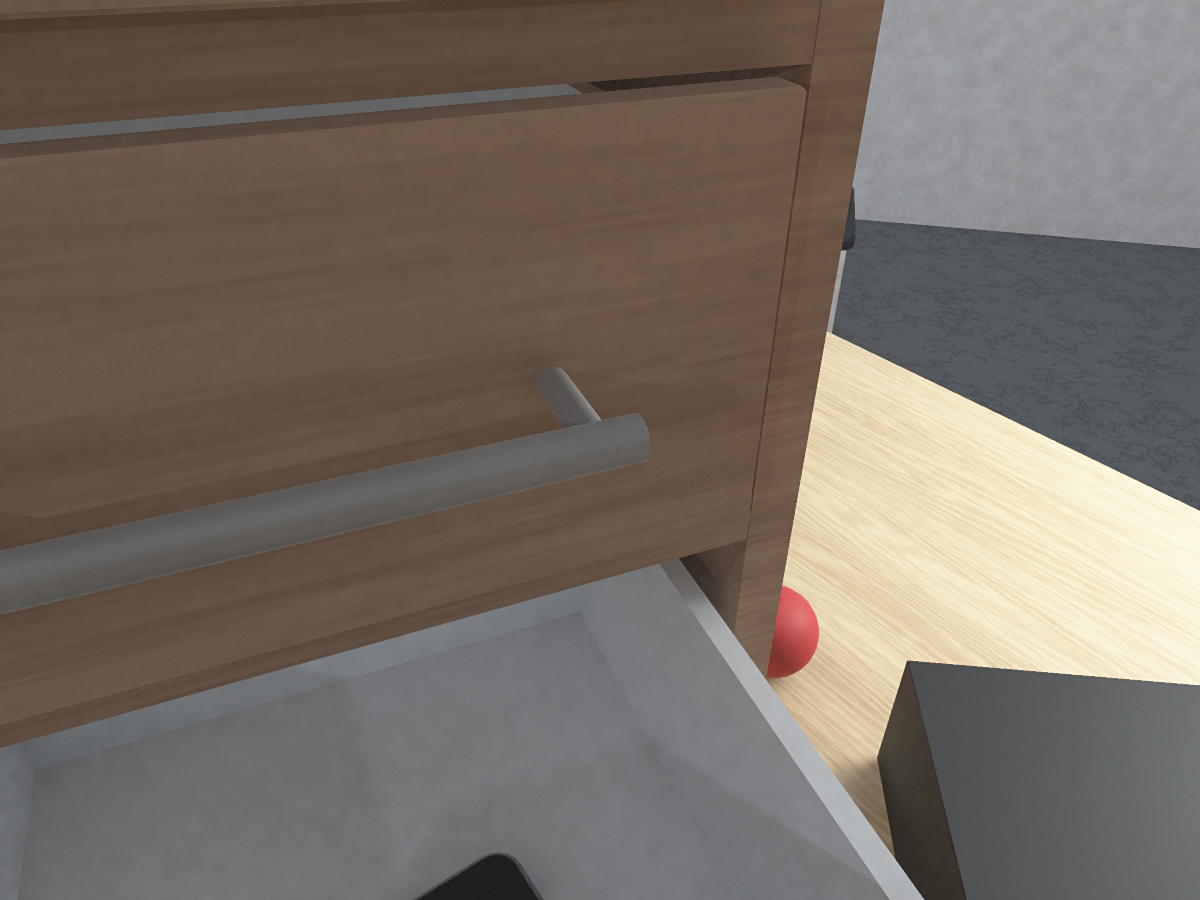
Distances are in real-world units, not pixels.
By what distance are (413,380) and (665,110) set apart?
8.0cm

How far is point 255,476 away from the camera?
193 mm

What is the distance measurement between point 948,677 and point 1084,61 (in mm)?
3095

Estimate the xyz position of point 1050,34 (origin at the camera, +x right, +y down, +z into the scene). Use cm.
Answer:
(148.1, -136.6, 284.3)

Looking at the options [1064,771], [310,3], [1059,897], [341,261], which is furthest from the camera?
[1064,771]

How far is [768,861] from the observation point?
28.1 cm

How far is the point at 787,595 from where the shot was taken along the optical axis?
1.965 feet

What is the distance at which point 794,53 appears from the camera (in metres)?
0.201

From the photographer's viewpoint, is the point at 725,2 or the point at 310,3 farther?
the point at 725,2

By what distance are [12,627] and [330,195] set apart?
0.119 meters

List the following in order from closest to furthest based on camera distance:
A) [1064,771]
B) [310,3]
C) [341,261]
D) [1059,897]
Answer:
[310,3] < [341,261] < [1059,897] < [1064,771]

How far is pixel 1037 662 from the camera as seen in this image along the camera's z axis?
630 mm

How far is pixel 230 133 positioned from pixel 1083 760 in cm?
48.8

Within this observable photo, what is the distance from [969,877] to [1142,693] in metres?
0.173

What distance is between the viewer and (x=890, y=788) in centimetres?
52.5

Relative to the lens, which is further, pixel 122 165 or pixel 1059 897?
pixel 1059 897

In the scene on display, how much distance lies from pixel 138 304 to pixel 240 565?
2.67 inches

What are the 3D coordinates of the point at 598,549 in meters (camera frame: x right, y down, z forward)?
(0.000, 0.028, 0.247)

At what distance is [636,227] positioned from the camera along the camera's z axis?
0.644 feet

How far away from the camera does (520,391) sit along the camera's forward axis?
208 millimetres

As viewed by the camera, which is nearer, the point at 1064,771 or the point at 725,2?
the point at 725,2

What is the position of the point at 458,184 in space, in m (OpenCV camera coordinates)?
(-0.029, -0.054, 0.175)

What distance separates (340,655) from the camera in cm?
39.0
